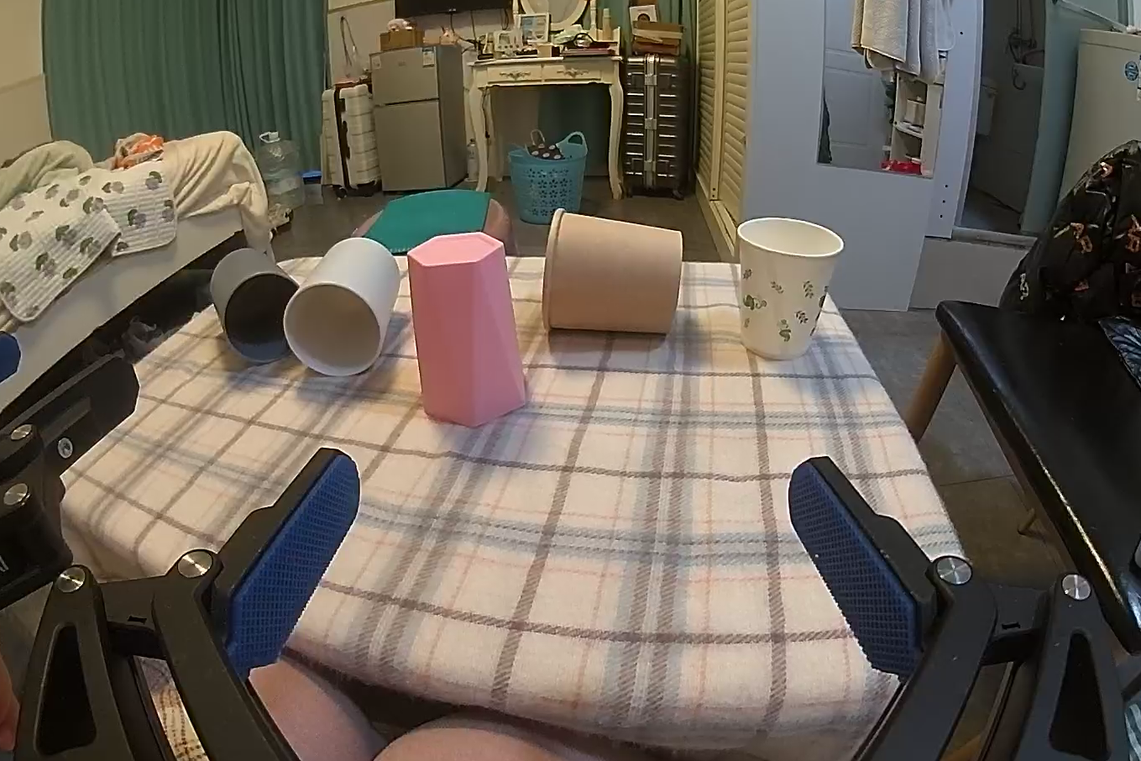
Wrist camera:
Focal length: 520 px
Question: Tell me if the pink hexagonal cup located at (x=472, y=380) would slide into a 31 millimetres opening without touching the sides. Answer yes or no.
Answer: no

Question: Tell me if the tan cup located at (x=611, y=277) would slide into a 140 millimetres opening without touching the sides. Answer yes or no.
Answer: yes

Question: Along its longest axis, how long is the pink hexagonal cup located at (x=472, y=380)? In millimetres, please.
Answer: ~107 millimetres

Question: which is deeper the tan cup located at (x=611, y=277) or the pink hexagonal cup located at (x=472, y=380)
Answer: the tan cup

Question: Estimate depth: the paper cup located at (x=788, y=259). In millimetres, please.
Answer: ~296 millimetres

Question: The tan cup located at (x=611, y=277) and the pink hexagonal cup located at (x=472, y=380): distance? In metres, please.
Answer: ~0.114 metres

